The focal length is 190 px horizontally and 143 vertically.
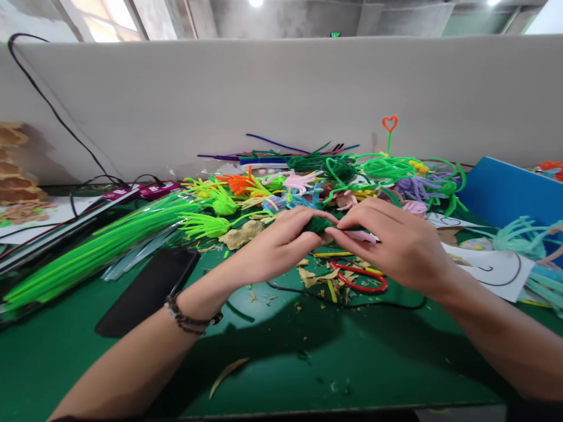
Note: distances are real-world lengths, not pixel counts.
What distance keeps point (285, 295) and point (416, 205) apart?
0.36 meters

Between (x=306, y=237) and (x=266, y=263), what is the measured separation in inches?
1.67

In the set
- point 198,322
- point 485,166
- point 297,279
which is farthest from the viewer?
point 485,166

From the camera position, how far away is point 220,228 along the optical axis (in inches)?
15.06

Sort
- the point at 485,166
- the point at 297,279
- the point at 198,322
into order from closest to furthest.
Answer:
the point at 198,322, the point at 297,279, the point at 485,166

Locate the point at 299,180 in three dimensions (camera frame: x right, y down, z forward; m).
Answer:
(0.043, -0.092, 0.428)

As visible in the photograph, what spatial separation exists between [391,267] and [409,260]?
0.02m

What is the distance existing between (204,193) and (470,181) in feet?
2.25

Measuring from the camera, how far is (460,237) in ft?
1.24

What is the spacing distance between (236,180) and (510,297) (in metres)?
0.54

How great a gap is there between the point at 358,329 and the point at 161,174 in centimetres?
72.4

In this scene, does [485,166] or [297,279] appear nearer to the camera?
[297,279]

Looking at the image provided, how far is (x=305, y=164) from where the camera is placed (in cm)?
46.1

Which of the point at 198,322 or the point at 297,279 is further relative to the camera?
the point at 297,279

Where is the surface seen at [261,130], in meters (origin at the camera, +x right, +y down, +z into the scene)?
(-0.164, -0.871, 1.523)

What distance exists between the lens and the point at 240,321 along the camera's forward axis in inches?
10.24

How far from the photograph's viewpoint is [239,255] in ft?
0.53

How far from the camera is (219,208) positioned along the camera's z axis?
437mm

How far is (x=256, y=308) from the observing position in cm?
27.5

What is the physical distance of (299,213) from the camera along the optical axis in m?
0.18

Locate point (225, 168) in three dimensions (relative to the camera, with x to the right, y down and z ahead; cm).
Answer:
(-16.7, -16.9, 56.0)

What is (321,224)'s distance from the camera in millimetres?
181
